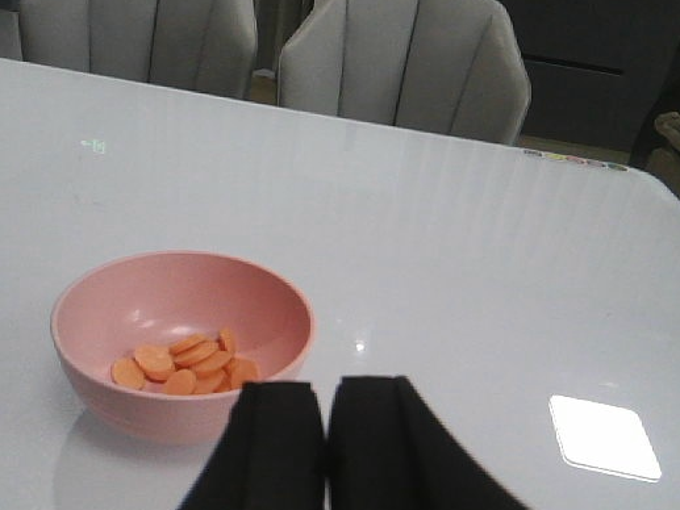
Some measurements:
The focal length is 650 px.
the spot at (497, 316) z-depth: 504 millimetres
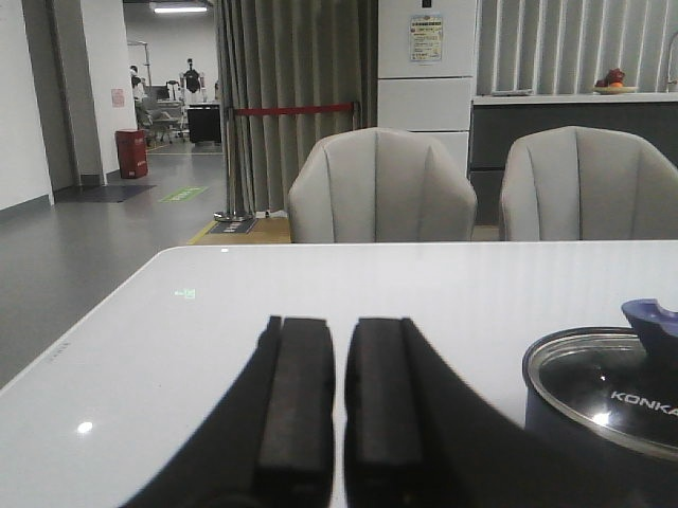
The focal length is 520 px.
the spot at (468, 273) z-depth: 776 millimetres
